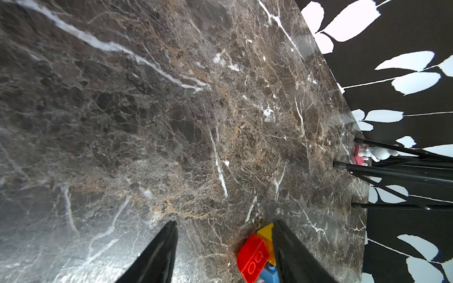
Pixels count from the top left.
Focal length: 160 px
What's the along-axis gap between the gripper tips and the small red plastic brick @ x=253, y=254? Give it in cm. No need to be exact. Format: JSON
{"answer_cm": 6}

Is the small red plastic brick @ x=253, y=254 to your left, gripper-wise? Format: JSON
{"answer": false}

